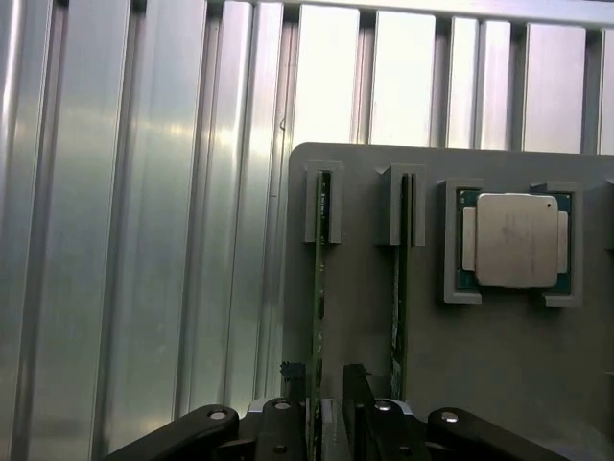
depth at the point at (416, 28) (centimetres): 19.6
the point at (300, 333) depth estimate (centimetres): 18.3
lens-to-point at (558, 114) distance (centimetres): 19.5
